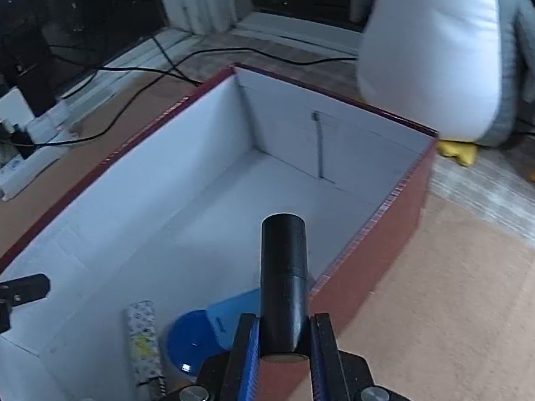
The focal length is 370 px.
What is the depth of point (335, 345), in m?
0.101
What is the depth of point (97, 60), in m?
0.515
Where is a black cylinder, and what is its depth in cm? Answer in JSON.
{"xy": [283, 320], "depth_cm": 11.9}
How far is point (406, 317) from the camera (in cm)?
25.4
